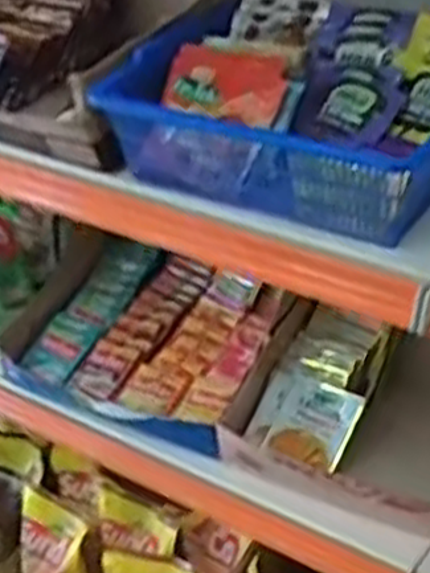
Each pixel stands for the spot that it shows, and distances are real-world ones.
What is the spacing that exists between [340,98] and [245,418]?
0.37m

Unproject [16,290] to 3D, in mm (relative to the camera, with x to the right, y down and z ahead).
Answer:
(-281, 7, 1370)

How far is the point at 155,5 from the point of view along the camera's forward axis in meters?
1.07

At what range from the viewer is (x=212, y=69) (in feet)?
2.87

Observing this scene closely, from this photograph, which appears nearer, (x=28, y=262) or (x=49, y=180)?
(x=49, y=180)

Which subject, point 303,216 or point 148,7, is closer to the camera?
point 303,216

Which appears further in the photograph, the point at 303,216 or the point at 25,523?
the point at 25,523

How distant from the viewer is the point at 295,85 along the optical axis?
86.6cm

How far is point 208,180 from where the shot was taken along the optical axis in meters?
0.82

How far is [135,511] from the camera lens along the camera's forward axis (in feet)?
4.25

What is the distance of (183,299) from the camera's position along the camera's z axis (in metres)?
1.28

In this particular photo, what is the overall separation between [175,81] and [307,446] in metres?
0.42

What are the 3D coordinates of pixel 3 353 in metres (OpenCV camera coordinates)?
(-0.266, 0.086, 1.208)

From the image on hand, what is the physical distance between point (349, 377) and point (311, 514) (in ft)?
0.56

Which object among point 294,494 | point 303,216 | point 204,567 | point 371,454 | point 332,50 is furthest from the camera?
point 204,567

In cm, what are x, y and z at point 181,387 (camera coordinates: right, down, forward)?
(-4.1, 12.4, 116.6)

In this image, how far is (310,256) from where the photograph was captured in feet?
2.46

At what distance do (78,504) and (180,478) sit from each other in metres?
0.32

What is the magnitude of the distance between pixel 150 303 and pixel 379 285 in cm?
60.7

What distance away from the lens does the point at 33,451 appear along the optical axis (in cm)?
139.7

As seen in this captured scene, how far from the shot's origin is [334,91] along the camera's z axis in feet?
2.87

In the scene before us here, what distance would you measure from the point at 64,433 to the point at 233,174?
0.52m

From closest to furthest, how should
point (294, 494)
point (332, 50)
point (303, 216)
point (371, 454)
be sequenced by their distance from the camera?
point (303, 216), point (332, 50), point (294, 494), point (371, 454)
